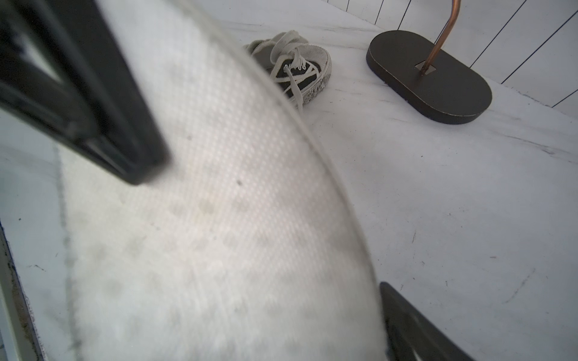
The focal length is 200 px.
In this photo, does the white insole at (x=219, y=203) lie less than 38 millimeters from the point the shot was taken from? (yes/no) No.
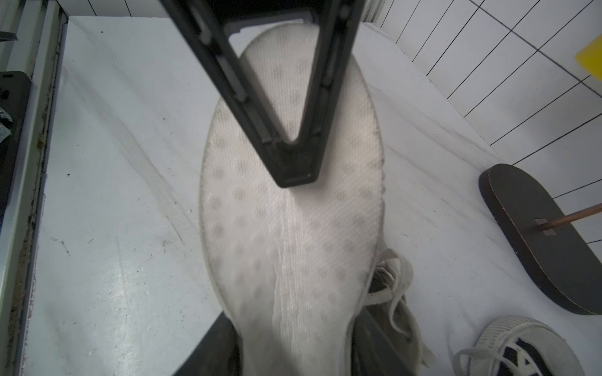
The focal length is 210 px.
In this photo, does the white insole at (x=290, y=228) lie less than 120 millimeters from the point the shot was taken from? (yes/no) Yes.
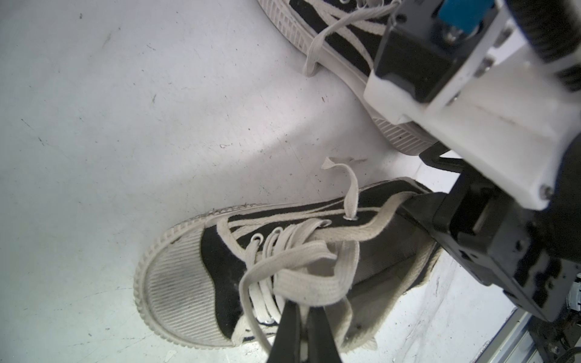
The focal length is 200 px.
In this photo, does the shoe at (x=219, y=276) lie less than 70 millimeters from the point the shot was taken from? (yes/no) No.
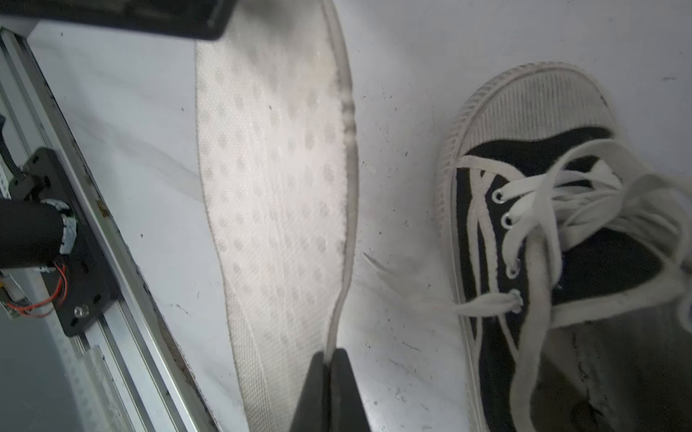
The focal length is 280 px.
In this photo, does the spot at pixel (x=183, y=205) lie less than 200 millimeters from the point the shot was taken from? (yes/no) No.
